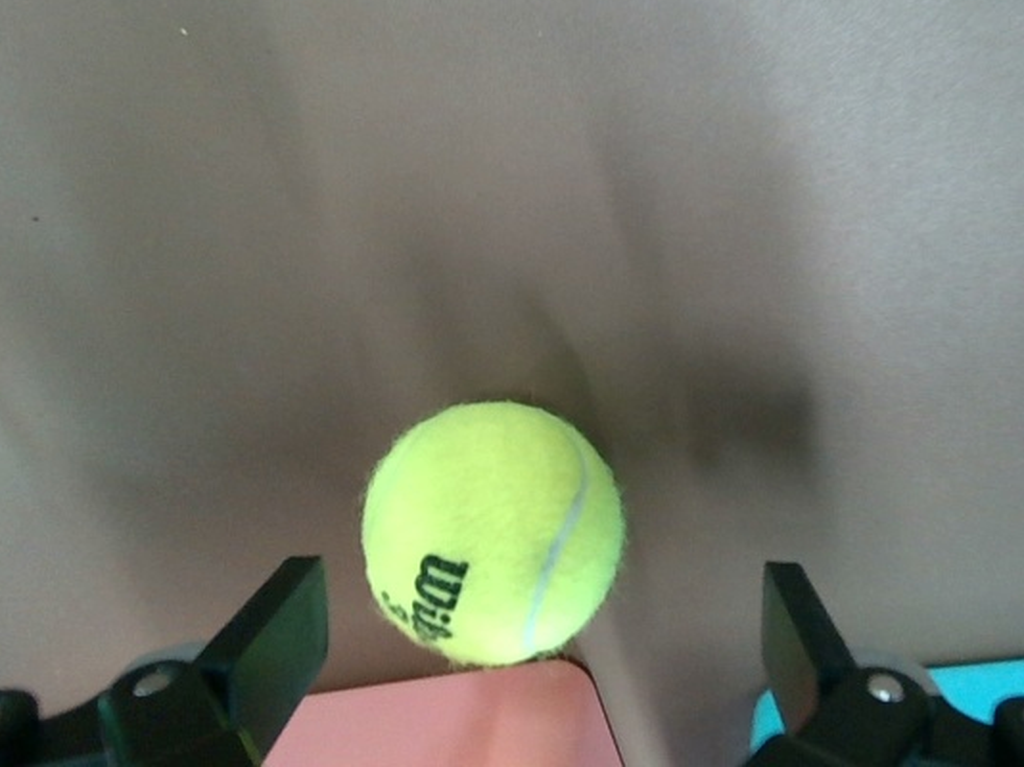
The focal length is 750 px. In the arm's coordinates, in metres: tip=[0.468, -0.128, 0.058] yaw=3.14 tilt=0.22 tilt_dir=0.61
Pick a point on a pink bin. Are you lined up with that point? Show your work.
Pink bin: pixel (463, 725)
Spot straight below the gripper: (557, 565)
Offset right in the image: about -0.036 m
Offset up in the image: about -0.071 m
Image right, in the arm's axes = (cos(yaw), sin(yaw)) = (cos(3.14), sin(3.14)) = (-1.000, 0.002)
Image up, in the arm's axes = (-sin(yaw), cos(yaw)) = (-0.002, -1.000)
Move = offset right * image right + offset up * image up = -0.036 * (-1.000, 0.002) + (-0.071) * (-0.002, -1.000) = (0.036, 0.071) m
Target = tip + move = (0.468, -0.128) + (0.036, 0.071) = (0.504, -0.057) m
Distance to move = sqrt(0.036^2 + 0.071^2) = 0.080 m
Lined up (within 0.02 m)? 0.080 >= 0.02, so no
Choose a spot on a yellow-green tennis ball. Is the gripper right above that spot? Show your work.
Yellow-green tennis ball: pixel (493, 528)
Spot straight below the gripper: (557, 565)
Offset right in the image: about -0.014 m
Offset up in the image: about 0.010 m
Image right, in the arm's axes = (cos(yaw), sin(yaw)) = (cos(3.14), sin(3.14)) = (-1.000, 0.002)
Image up, in the arm's axes = (-sin(yaw), cos(yaw)) = (-0.002, -1.000)
Move = offset right * image right + offset up * image up = -0.014 * (-1.000, 0.002) + 0.010 * (-0.002, -1.000) = (0.014, -0.010) m
Target = tip + move = (0.468, -0.128) + (0.014, -0.010) = (0.482, -0.138) m
Distance to move = sqrt(0.014^2 + (-0.010)^2) = 0.017 m
Lined up (within 0.02 m)? 0.017 < 0.02, so yes
